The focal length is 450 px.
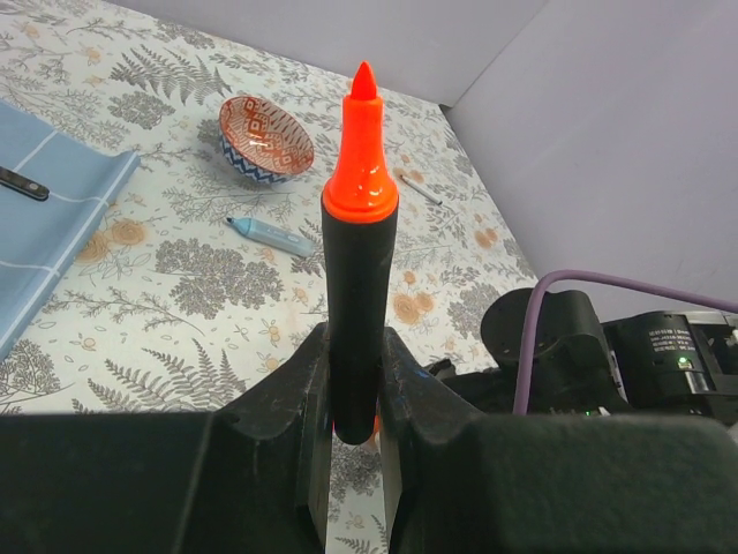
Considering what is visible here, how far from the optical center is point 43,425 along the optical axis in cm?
3.4

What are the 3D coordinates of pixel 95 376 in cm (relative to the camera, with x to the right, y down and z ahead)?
(-20.3, 7.3, 34.4)

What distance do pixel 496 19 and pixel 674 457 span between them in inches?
38.85

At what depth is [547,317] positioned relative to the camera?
28.3cm

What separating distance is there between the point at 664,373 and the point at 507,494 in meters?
0.321

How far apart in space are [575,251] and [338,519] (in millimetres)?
657

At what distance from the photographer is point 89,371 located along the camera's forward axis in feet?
1.126

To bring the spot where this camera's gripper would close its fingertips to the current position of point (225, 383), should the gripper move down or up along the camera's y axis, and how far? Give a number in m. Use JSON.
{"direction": "down", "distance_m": 0.073}

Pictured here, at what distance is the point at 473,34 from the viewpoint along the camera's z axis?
858 mm

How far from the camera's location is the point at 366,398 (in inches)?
4.98

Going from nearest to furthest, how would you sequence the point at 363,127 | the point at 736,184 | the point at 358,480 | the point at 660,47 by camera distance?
the point at 363,127
the point at 358,480
the point at 736,184
the point at 660,47

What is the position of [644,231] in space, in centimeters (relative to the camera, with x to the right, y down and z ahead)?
(47.2, -8.3, 74.4)

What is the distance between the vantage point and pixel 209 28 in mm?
653

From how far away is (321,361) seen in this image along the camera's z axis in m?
0.108

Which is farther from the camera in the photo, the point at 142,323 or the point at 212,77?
the point at 212,77

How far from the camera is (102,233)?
15.97 inches

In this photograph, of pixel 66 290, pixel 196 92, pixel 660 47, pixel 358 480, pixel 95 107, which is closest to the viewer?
pixel 66 290

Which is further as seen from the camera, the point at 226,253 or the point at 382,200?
the point at 226,253

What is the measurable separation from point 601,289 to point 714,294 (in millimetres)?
162

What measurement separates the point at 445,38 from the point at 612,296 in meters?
0.561

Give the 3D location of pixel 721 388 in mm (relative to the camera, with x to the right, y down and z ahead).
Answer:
(222, 66, 275)

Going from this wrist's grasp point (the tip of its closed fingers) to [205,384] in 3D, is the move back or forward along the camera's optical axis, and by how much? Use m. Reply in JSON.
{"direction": "forward", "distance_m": 0.239}

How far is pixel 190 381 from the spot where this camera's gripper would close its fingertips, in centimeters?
28.2

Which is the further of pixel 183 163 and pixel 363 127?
pixel 183 163

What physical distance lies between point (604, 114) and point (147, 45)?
730 mm

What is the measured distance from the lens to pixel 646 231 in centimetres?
74.3

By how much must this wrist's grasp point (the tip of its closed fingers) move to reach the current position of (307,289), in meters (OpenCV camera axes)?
(-0.058, -0.009, 0.360)
